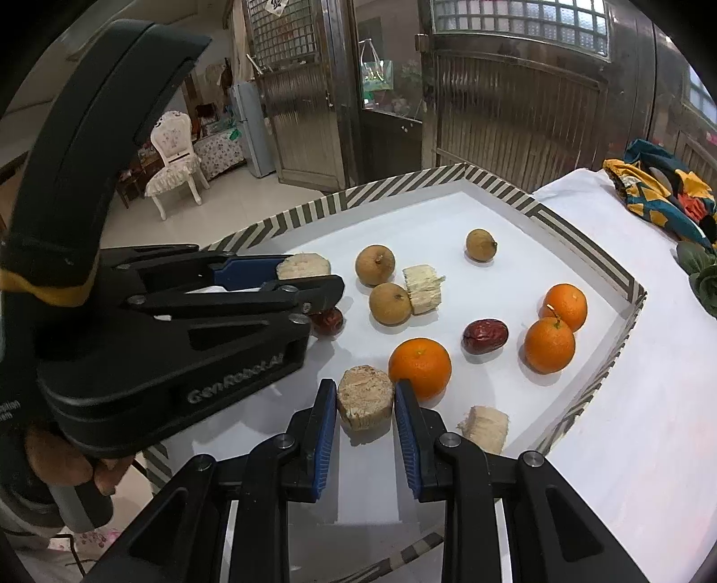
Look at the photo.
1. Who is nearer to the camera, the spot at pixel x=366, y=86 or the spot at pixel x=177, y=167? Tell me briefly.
It looks like the spot at pixel x=366, y=86 is nearer.
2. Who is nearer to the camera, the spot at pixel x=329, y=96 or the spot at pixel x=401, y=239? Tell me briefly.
It looks like the spot at pixel x=401, y=239 is nearer.
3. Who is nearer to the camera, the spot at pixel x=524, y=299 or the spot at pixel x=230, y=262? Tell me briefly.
It looks like the spot at pixel x=230, y=262 is nearer.
